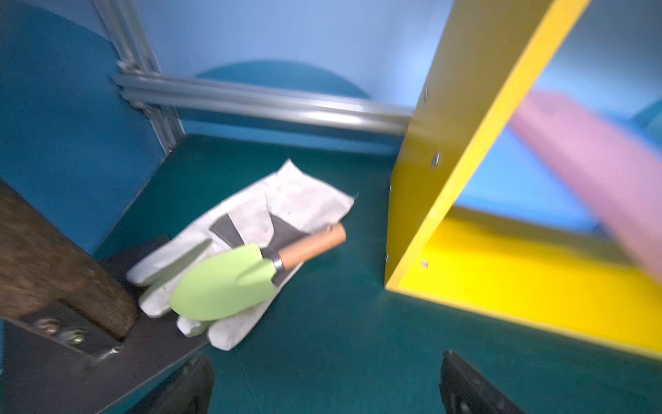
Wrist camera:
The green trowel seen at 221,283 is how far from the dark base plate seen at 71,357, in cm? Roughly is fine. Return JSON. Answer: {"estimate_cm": 13}
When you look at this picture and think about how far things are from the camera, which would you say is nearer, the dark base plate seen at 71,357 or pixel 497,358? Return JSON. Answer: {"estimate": "dark base plate seen at 71,357"}
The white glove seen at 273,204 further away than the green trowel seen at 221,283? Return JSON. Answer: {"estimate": true}
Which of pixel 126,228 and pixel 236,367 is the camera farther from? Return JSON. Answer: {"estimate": "pixel 126,228"}
